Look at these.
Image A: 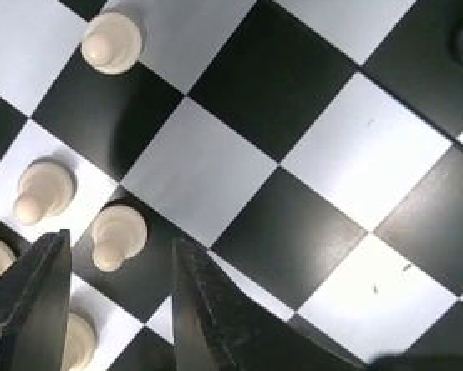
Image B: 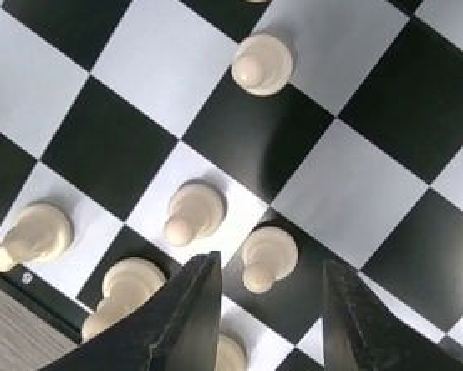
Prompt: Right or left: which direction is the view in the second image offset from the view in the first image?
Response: left

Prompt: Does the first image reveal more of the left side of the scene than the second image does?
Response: no

